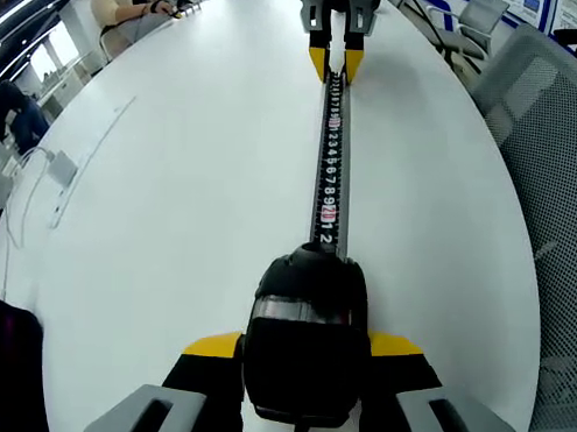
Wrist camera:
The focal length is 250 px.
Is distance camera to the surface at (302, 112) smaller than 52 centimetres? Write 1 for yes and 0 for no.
1
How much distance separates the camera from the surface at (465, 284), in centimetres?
Roughly 14.5 centimetres.
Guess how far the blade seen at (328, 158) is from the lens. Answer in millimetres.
Roughly 214 millimetres.
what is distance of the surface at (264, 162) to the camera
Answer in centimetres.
Roughly 23.1 centimetres.
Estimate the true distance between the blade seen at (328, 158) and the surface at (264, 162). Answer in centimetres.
Roughly 6.1 centimetres.
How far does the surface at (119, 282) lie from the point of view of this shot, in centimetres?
Roughly 19.1 centimetres.
